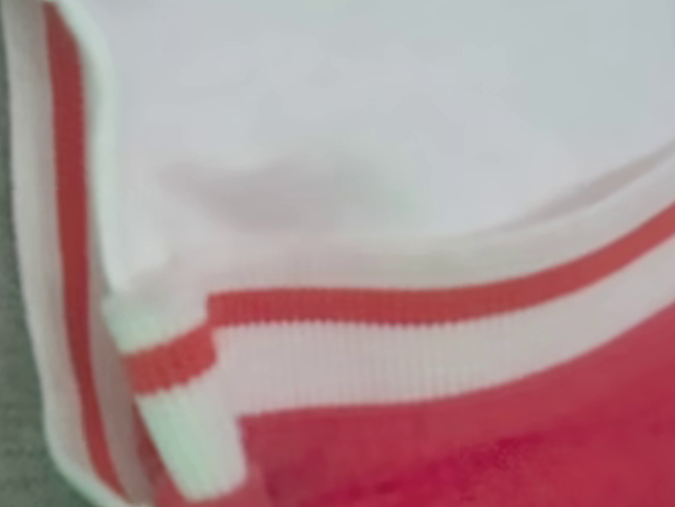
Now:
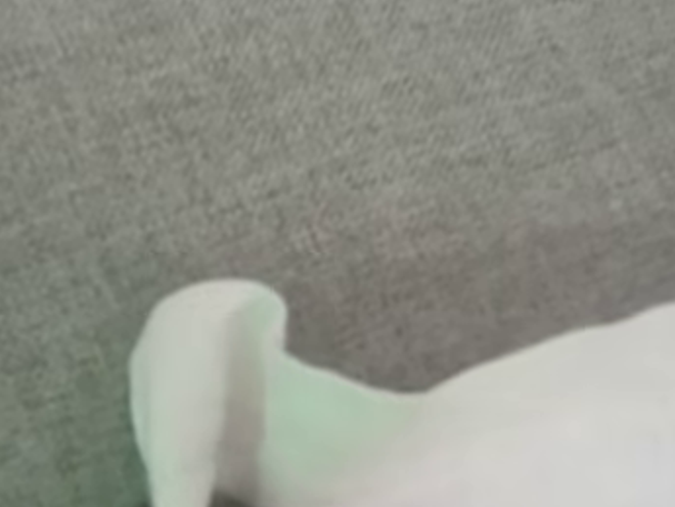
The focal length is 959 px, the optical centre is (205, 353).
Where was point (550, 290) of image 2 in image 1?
out of view
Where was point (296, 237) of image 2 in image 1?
out of view
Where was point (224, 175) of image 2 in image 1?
out of view
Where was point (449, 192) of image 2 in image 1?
out of view
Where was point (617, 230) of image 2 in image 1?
out of view
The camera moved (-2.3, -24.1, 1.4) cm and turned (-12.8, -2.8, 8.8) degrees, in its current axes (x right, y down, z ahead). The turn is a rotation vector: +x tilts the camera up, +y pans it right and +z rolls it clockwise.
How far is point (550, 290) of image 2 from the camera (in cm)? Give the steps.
Match in image 1: out of view, so can't triangulate
Estimated depth ≈ 11.5 cm
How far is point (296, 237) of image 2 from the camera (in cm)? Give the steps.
Match in image 1: out of view, so can't triangulate
Estimated depth ≈ 11.0 cm
